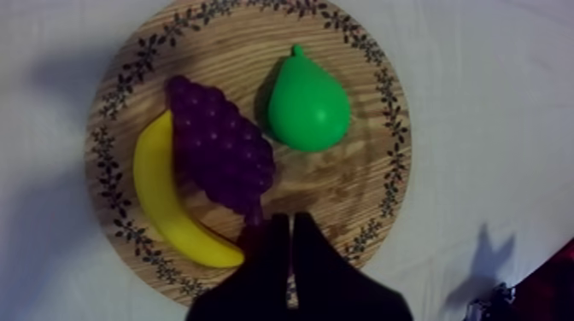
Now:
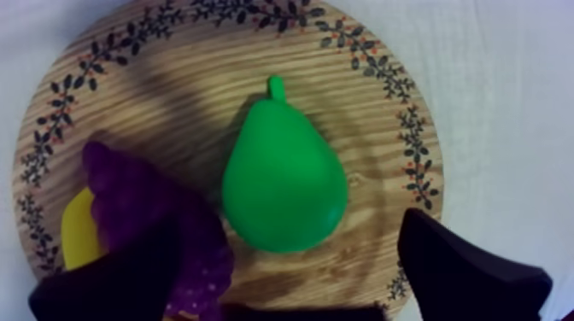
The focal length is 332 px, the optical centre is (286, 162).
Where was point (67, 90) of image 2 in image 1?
[151, 45]
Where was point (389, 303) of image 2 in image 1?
[382, 221]
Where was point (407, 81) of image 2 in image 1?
[379, 51]
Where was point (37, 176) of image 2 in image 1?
[114, 111]
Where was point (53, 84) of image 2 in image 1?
[140, 40]
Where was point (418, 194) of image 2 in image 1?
[393, 130]
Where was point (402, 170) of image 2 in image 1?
[380, 112]
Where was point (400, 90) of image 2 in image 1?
[375, 57]
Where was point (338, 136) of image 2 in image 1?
hidden
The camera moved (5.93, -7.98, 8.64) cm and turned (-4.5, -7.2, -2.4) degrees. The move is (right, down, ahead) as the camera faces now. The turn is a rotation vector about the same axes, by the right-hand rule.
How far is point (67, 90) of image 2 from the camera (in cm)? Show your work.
In image 1: (151, 45)
Lens distortion: too large to triangulate
Estimated depth ≈ 17.3 cm
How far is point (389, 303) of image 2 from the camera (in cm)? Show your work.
In image 1: (382, 221)
Lens distortion: too large to triangulate
Estimated depth ≈ 26.2 cm
